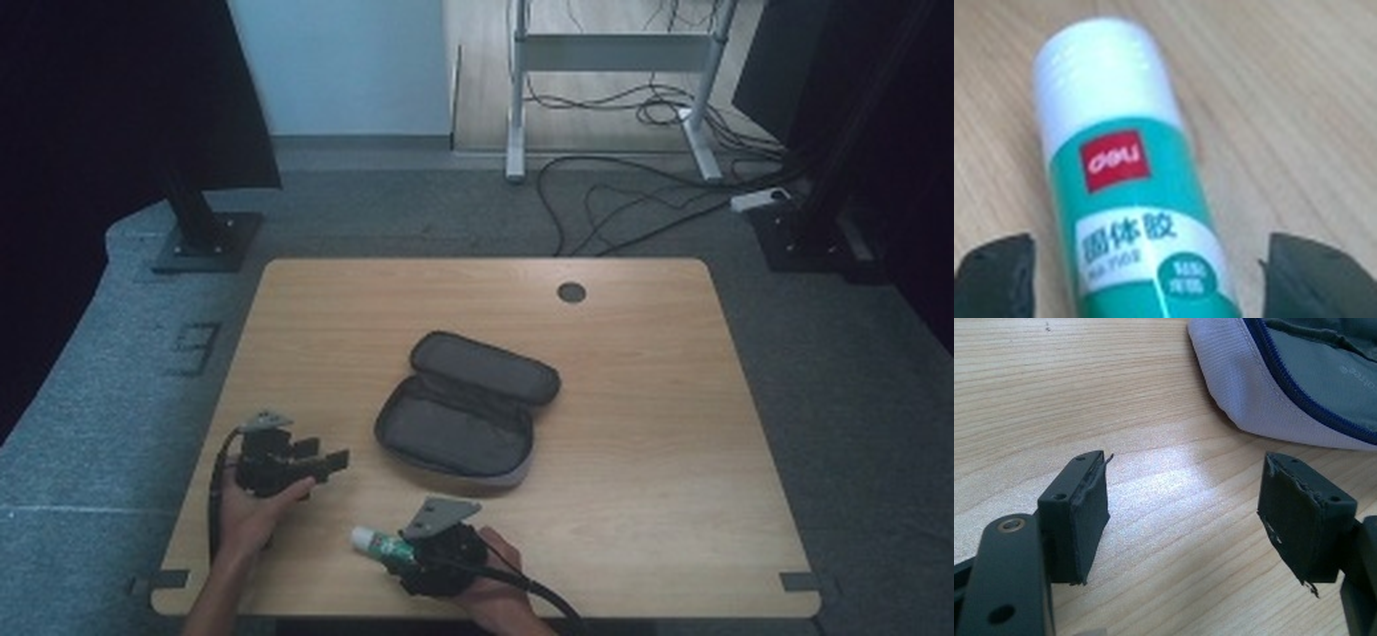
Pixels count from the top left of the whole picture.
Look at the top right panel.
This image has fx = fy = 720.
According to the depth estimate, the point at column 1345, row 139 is 5.7 inches from the camera.
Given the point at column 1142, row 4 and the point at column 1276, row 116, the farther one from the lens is the point at column 1142, row 4.
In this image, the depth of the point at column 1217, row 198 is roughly 5.4 inches.
